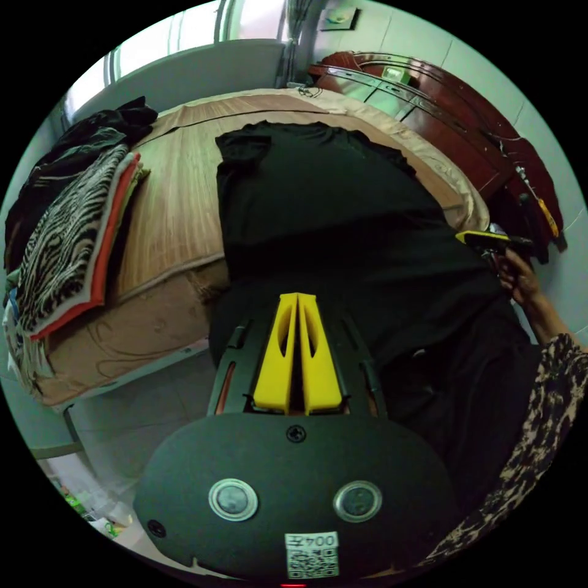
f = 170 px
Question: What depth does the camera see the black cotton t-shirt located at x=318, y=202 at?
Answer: approx. 292 millimeters

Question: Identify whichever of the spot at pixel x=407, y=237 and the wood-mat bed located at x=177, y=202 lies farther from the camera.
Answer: the spot at pixel x=407, y=237

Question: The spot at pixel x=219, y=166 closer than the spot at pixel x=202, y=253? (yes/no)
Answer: no

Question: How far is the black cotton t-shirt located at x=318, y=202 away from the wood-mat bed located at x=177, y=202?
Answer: approx. 279 millimeters

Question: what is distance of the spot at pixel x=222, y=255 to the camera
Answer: approx. 237 millimeters

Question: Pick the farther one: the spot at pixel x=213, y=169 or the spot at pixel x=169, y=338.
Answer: the spot at pixel x=213, y=169

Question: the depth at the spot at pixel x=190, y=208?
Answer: approx. 260 millimeters

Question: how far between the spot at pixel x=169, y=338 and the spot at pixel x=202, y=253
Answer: approx. 176 millimeters

